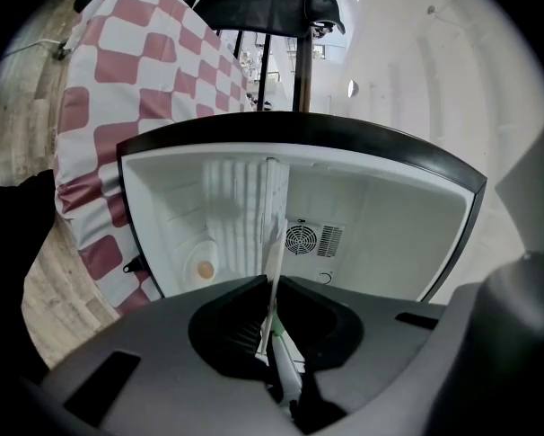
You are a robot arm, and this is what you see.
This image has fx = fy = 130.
Measured point to point, the surface at column 197, row 283 and the round lamp located at column 204, row 269 are 5.0 cm apart.
Of the round lamp located at column 204, row 269 and the surface at column 319, row 129, the one nearer the lens is the surface at column 319, row 129.
The distance separating the surface at column 246, row 286 and the surface at column 376, row 126 is roughly 13.1 cm.
